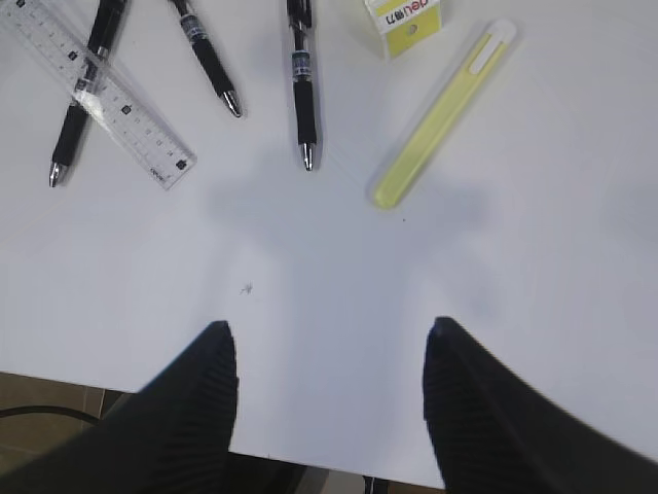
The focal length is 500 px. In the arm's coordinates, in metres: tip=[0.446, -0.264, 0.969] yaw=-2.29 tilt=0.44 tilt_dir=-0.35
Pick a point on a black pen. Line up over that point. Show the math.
Black pen: at (60, 162)
Where the gripper would land: (372, 265)
Offset right in the picture ≈ -0.201 m
Offset up in the picture ≈ 0.066 m
Picture right, in the arm's axes = (cos(yaw), sin(yaw)) = (cos(-2.29), sin(-2.29)) = (-0.659, -0.752)
Picture up, in the arm's axes = (-sin(yaw), cos(yaw)) = (0.752, -0.659)
Move = offset right × picture right + offset up × picture up = -0.201 × (-0.659, -0.752) + 0.066 × (0.752, -0.659) = (0.182, 0.108) m
Target = tip + move = (0.446, -0.264) + (0.182, 0.108) = (0.628, -0.156) m
Distance to move = √(0.182² + 0.108²) = 0.212 m
Lined up before moving (within 0.02 m)? 0.212 ≥ 0.02, so no
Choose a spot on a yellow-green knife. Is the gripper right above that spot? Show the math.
Yellow-green knife: at (495, 43)
Where the gripper would land: (372, 265)
Offset right in the picture ≈ 0.069 m
Offset up in the picture ≈ 0.127 m
Picture right, in the arm's axes = (cos(yaw), sin(yaw)) = (cos(-2.29), sin(-2.29)) = (-0.659, -0.752)
Picture up, in the arm's axes = (-sin(yaw), cos(yaw)) = (0.752, -0.659)
Move = offset right × picture right + offset up × picture up = 0.069 × (-0.659, -0.752) + 0.127 × (0.752, -0.659) = (0.050, -0.136) m
Target = tip + move = (0.446, -0.264) + (0.050, -0.136) = (0.496, -0.400) m
Distance to move = √(0.050² + (-0.136)²) = 0.145 m
Lined up (within 0.02 m)? 0.145 ≥ 0.02, so no
